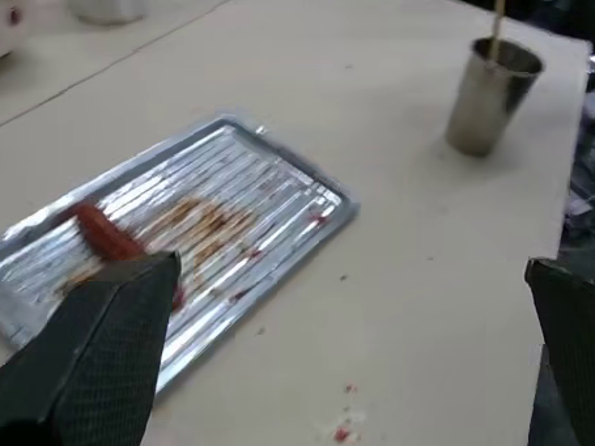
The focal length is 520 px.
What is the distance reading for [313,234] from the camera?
32.7 centimetres

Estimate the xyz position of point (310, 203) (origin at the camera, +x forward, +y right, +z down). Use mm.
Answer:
(348, 8, -13)

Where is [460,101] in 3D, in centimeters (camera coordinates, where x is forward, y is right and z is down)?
(42.4, 13.4, -10.0)

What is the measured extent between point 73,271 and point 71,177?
83 mm

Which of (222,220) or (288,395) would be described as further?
(222,220)

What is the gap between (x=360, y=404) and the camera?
0.25 metres

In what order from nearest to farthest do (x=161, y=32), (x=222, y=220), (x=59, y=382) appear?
1. (x=59, y=382)
2. (x=222, y=220)
3. (x=161, y=32)

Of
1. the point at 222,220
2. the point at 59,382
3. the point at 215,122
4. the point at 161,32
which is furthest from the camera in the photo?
the point at 161,32

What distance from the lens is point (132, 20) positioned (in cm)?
50.8

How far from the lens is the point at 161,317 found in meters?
0.09

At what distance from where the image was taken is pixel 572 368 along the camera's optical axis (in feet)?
0.27

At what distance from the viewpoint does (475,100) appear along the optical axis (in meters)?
0.41

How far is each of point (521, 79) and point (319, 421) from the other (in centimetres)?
29.8

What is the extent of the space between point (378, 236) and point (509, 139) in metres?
0.19

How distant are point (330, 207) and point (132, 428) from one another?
0.909 feet

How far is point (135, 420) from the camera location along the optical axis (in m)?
0.08

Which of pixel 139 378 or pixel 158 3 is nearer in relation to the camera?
pixel 139 378

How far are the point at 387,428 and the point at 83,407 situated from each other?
0.21 metres

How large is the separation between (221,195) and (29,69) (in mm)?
218

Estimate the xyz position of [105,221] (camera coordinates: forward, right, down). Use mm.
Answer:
(312, -116, -1)

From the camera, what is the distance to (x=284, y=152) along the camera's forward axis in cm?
38.4

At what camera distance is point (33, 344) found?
0.222 ft
